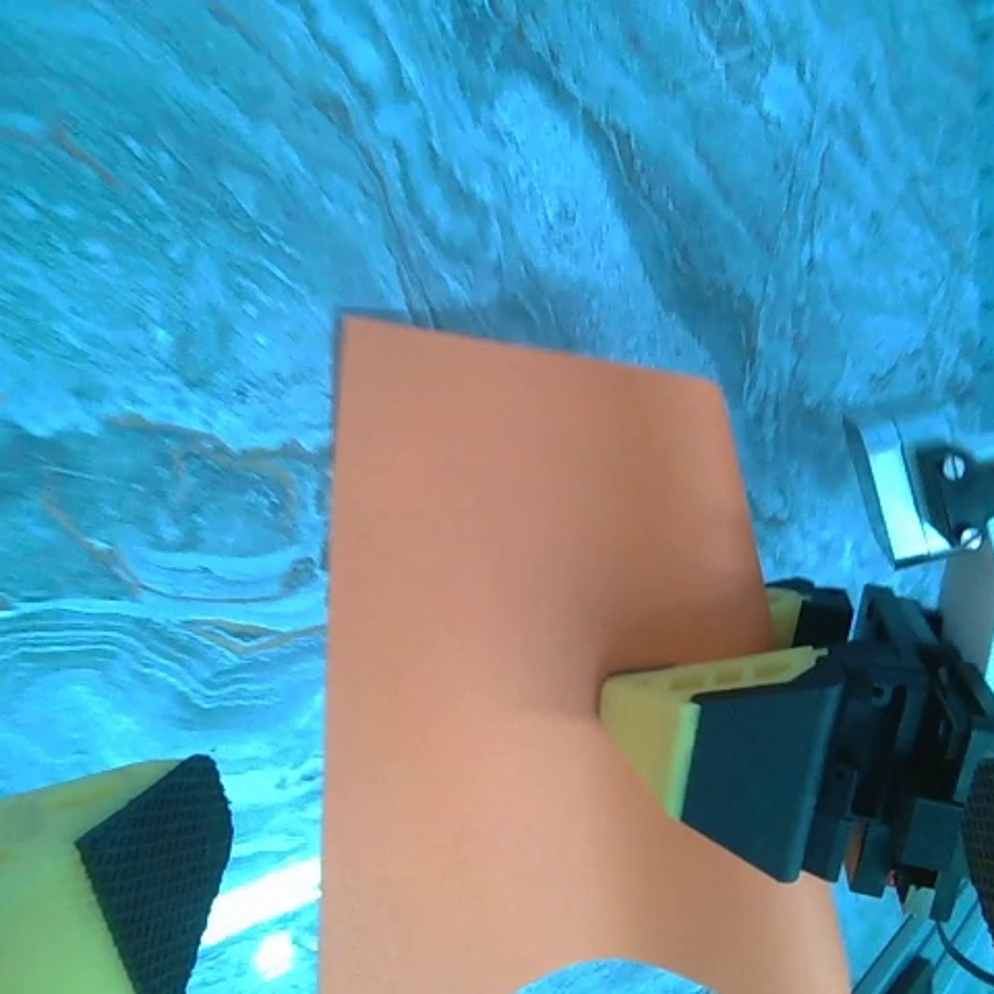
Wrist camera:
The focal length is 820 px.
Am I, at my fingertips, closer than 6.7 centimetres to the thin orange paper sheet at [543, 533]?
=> No
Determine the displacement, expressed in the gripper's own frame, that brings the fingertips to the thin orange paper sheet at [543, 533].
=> 1.5 centimetres left; 4.0 centimetres down; 14.2 centimetres forward
